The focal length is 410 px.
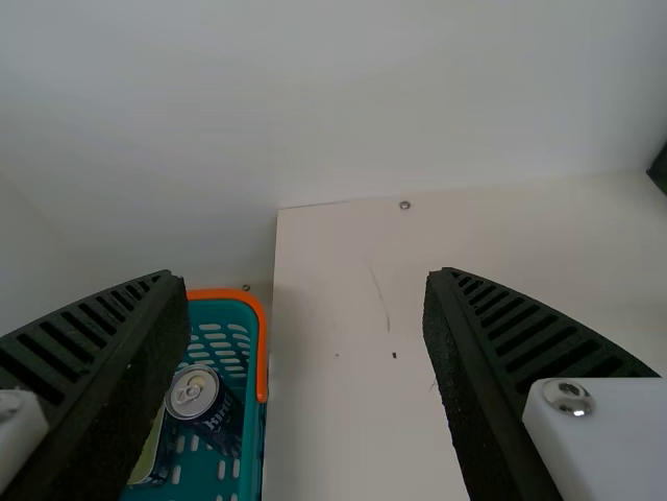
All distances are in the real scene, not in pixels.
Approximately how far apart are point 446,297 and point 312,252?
399mm

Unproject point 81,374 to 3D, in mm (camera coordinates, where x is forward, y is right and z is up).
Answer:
(77, -48, -25)

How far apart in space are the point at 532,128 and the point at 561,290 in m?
0.188

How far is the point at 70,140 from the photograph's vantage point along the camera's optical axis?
0.461m

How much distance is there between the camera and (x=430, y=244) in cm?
48.5

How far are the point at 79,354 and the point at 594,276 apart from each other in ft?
1.586

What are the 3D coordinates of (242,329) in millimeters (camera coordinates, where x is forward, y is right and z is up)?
(446, -100, -93)

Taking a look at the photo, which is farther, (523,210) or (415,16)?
(523,210)

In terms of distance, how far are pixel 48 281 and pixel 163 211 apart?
0.603ft

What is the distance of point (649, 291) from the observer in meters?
0.414

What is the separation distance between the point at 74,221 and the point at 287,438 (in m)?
0.419

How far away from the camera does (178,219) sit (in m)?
0.559

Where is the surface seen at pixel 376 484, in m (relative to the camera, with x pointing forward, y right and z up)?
(0.338, 0.036, -0.201)

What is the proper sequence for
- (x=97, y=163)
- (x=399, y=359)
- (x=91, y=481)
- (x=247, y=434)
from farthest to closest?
(x=97, y=163) → (x=399, y=359) → (x=247, y=434) → (x=91, y=481)

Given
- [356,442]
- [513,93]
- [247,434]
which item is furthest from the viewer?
[513,93]

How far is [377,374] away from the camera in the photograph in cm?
39.7

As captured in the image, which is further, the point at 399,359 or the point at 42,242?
the point at 42,242

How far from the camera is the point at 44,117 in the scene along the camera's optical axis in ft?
1.437

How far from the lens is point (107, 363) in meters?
0.081

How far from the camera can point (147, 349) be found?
0.092m

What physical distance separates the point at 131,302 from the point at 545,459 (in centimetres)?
9.4

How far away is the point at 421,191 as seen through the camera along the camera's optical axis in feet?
1.761

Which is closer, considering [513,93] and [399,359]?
[399,359]
